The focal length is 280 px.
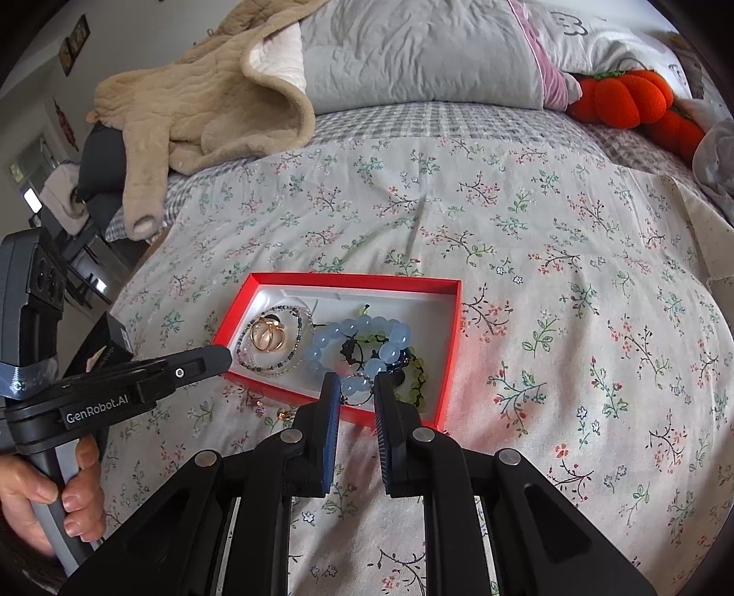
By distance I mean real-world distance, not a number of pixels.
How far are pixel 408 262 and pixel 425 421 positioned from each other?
6.37 inches

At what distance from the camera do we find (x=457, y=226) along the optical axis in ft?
0.95

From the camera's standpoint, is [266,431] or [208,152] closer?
[266,431]

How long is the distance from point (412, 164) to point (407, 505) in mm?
392

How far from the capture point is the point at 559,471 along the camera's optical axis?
0.419 ft

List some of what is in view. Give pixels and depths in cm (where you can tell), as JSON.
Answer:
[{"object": "blue bead bracelet", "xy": [362, 342]}, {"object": "beige blanket", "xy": [206, 106], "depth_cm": 64.7}]

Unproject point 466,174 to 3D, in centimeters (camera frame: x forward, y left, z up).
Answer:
(32.8, -14.4, 18.1)

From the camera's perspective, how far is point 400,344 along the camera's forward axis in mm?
156

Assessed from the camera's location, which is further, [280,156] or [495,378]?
[280,156]

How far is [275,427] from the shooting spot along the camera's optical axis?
0.683ft

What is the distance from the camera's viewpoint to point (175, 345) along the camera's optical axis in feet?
0.94

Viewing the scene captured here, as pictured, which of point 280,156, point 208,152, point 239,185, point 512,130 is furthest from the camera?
point 208,152

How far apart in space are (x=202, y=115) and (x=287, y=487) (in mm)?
1042

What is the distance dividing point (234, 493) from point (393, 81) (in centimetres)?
72.0

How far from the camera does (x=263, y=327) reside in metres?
0.22

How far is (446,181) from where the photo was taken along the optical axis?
338mm

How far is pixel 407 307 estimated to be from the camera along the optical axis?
190 millimetres

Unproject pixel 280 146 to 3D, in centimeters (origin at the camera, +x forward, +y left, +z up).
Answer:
(42.8, 13.9, 29.2)
